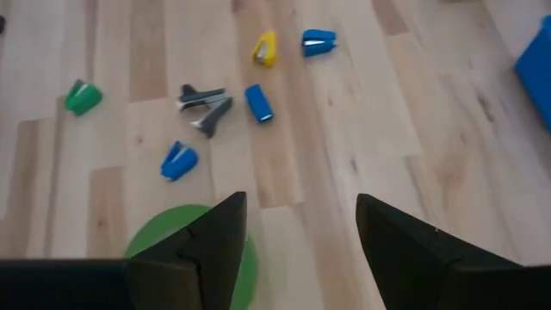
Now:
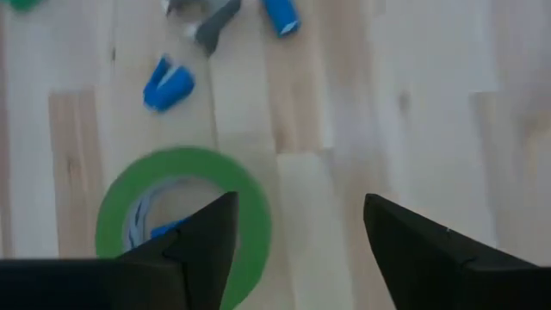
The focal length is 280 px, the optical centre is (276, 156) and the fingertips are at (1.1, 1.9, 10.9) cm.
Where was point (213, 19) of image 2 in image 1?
[212, 114]
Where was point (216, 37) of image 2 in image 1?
[214, 126]
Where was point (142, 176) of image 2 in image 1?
[158, 227]
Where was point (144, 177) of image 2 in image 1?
[160, 229]
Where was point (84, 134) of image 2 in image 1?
[114, 200]
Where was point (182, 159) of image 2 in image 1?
[188, 214]
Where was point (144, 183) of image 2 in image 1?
[159, 233]
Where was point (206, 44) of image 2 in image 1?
[207, 131]
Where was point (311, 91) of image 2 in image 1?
[284, 161]
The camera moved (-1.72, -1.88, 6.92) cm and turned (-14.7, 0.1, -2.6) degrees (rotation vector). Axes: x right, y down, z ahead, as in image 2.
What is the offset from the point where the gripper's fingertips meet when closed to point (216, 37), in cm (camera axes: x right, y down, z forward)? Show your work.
Match in image 1: (214, 126)
Lens distortion: small
Without the rotation = (214, 126) rotated by (14.7, -0.1, 2.6) degrees = (213, 46)
Shift in y = 46 − 37 = 9 px, too small to triangulate
Depth by eye ≈ 21.3 cm
Right of the camera = (x − centre x) × depth ÷ focal length = (216 − 276) × 21.3 ÷ 280 = -4.6 cm
Down from the camera = (y − centre y) × depth ÷ focal length = (37 − 156) × 21.3 ÷ 280 = -9.1 cm
Offset = (right, down, depth) − fingertips = (-4.6, -9.1, 21.3) − (1.1, 1.9, 10.9) = (-5.7, -11.0, 10.4) cm
Between the fingers? no
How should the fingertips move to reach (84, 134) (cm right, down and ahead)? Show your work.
Match in image 1: (114, 200)
Lens distortion: small
Without the rotation = (114, 200) rotated by (14.7, -0.1, 2.6) degrees = (114, 120)
Shift in x = 114 − 84 = 30 px
Pixels from centre = 114 − 276 = -162 px
Depth = (focal length × move right − pixels from centre × move ahead) ÷ shift = (280 × (-1.72) − (-162) × 6.92) ÷ 30 = (-481.6 − (-1121.04)) ÷ 30 = 639.44 ÷ 30 = 21.3 cm
Right of the camera = (x − centre x) × depth ÷ focal length = (84 − 276) × 21.3 ÷ 280 = -14.6 cm
Down from the camera = (y − centre y) × depth ÷ focal length = (134 − 156) × 21.3 ÷ 280 = -1.7 cm
Offset = (right, down, depth) − fingertips = (-14.6, -1.7, 21.3) − (1.1, 1.9, 10.9) = (-15.7, -3.6, 10.4) cm
Between the fingers? no
